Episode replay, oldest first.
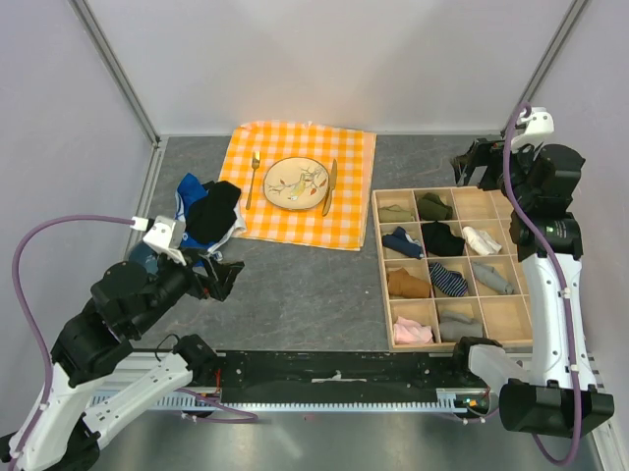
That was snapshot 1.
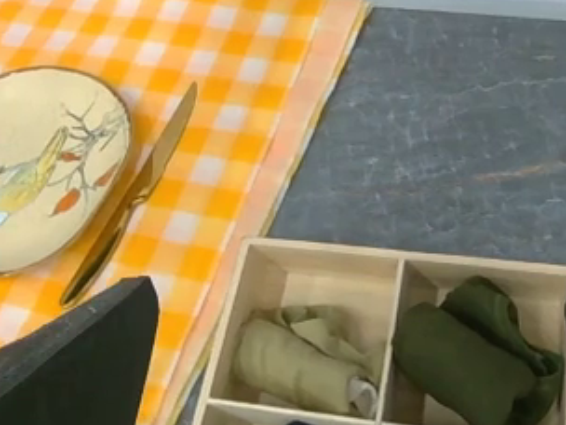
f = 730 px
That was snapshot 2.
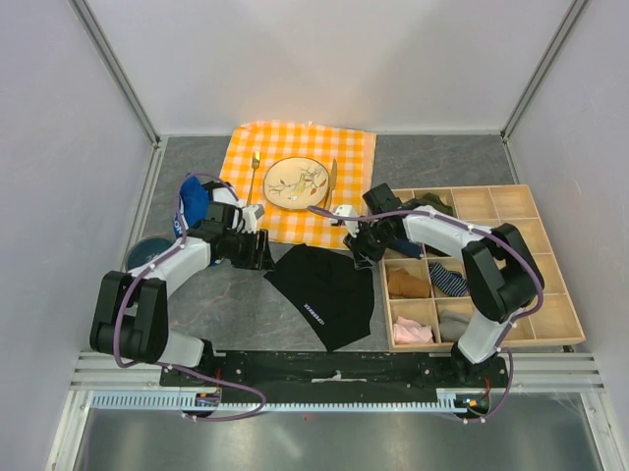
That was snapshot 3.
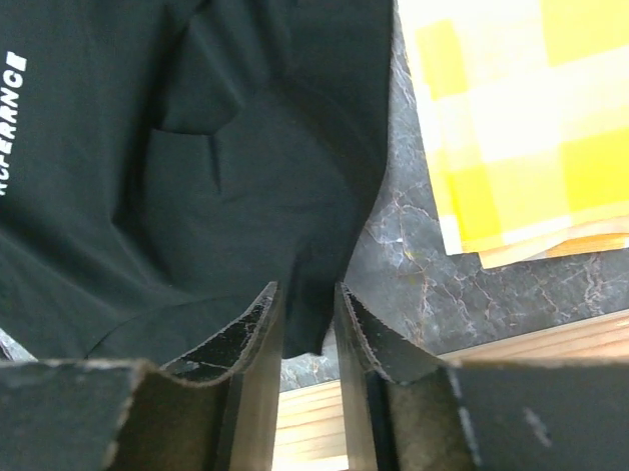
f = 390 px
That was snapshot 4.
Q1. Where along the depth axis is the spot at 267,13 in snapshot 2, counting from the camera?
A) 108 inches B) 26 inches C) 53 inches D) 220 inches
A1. B) 26 inches

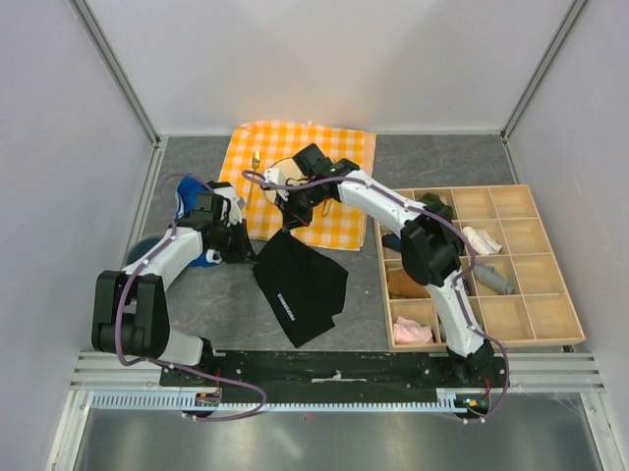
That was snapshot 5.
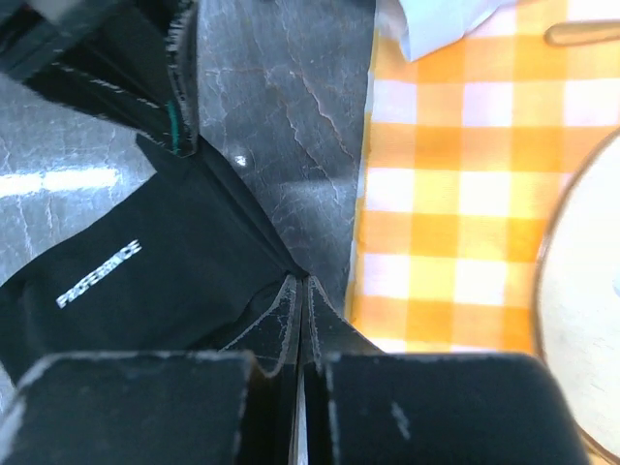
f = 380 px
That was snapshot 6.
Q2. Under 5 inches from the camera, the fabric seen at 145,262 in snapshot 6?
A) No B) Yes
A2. A) No

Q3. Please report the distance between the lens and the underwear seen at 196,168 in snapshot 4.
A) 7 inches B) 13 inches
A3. A) 7 inches

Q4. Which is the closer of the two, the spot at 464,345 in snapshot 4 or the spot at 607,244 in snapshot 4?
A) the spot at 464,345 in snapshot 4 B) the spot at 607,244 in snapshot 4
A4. B) the spot at 607,244 in snapshot 4

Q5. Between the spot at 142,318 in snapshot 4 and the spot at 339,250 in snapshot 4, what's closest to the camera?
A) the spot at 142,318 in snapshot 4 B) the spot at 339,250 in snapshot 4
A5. B) the spot at 339,250 in snapshot 4

